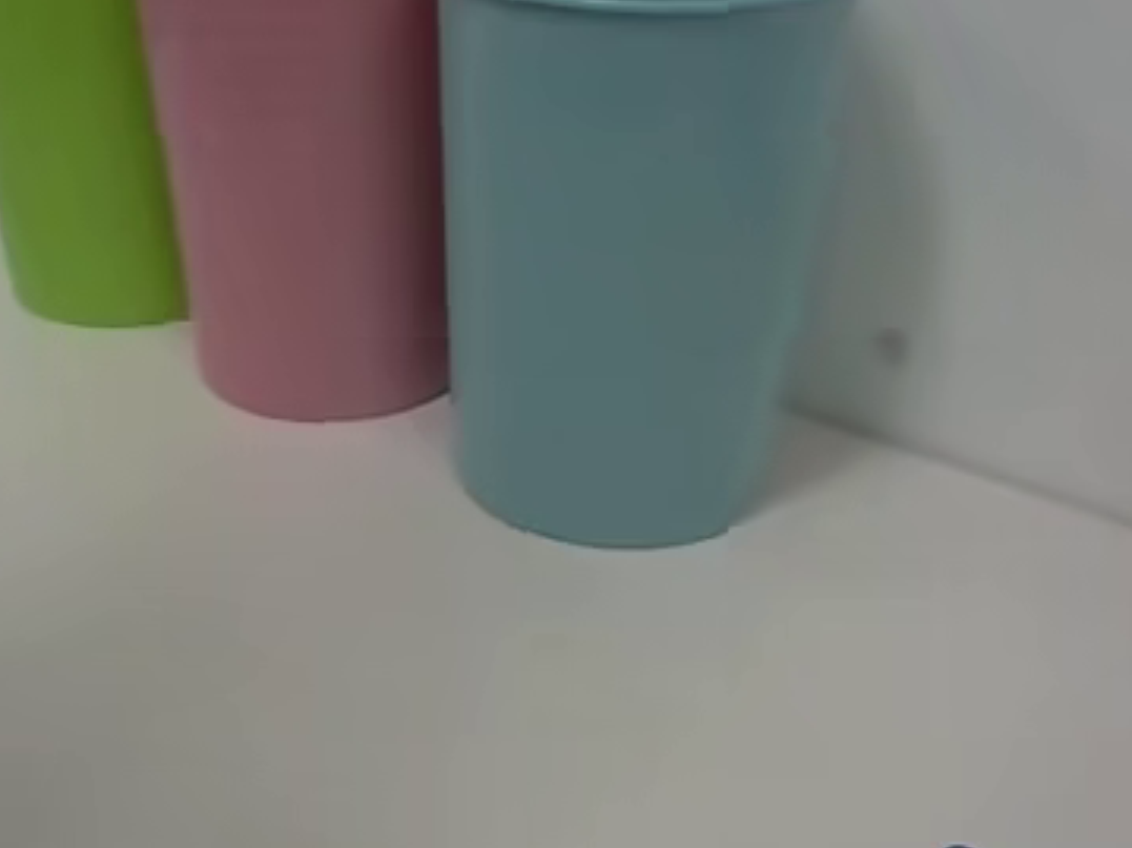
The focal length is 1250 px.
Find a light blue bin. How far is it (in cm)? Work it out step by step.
Location: (641, 260)
Endpoints: (446, 233), (821, 233)
Apparent size = 821 - 446 = 375 px
True size: about 14.9 cm
Distance = focal length * true size / apparent size = 1250 * 14.9 / 375 = 49.7 cm
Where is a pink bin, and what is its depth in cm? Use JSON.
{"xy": [307, 165], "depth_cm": 54.1}
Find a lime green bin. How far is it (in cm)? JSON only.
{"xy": [74, 102], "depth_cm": 62.7}
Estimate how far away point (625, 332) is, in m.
0.474
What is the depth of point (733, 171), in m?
0.436
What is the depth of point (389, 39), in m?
0.515
